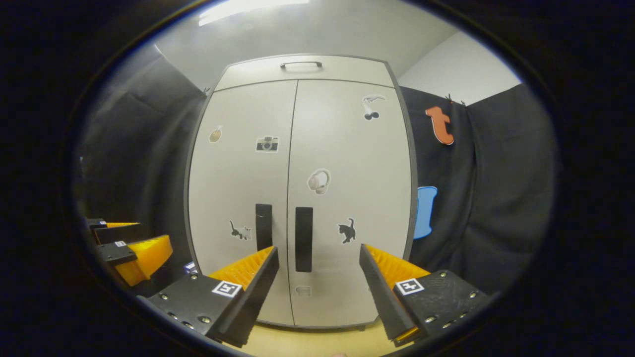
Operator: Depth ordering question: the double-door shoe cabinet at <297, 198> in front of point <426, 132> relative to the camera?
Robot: yep
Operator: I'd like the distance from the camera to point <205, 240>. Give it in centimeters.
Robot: Somewhere near 27.6 centimeters.
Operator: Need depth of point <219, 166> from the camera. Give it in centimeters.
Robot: Its depth is about 28.8 centimeters.
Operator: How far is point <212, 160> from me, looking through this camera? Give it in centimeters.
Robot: 29.0 centimeters or so.
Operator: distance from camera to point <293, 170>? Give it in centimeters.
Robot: 29.1 centimeters or so.
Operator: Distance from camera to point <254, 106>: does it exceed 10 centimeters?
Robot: yep
